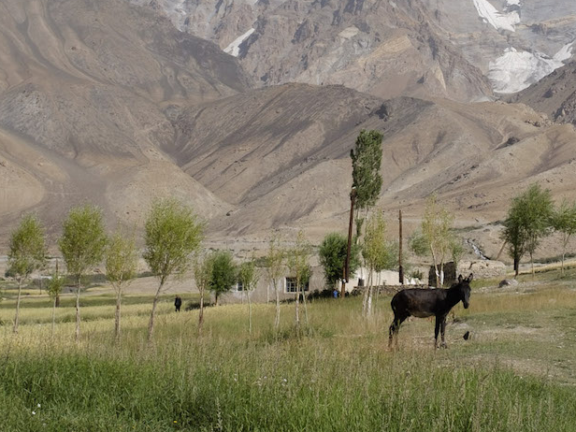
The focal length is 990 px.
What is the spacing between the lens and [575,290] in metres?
38.7

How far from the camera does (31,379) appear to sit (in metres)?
13.3

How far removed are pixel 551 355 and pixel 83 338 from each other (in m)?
9.84

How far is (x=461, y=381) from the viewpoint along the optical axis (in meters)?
12.3

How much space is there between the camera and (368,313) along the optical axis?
3207 centimetres

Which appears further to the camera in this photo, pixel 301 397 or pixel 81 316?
pixel 81 316

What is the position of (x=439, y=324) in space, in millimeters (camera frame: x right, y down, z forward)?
(3120, 2228, 20366)

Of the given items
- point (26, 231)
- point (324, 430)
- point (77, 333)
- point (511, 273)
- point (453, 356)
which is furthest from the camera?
point (511, 273)

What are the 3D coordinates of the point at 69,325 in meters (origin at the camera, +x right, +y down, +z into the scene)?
(-8.05, 4.04, 38.47)

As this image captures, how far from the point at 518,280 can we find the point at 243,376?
39.1 meters

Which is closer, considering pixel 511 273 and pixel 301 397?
pixel 301 397

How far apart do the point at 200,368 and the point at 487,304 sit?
2400 centimetres

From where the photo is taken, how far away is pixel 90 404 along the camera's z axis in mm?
12162

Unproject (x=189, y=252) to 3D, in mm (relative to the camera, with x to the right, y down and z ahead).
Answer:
(-3991, 1488, 41621)

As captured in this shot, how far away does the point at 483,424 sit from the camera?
415 inches

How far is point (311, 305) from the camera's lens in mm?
46403

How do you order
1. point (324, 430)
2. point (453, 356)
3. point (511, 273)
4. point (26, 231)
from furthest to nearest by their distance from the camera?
1. point (511, 273)
2. point (26, 231)
3. point (453, 356)
4. point (324, 430)

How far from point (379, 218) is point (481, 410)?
51.1 meters

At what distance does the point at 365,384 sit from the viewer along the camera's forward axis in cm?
1172

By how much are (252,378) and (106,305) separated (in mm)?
64596

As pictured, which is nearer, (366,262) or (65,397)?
(65,397)

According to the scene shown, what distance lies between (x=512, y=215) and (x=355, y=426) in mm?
57989

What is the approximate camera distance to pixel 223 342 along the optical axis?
1657 cm
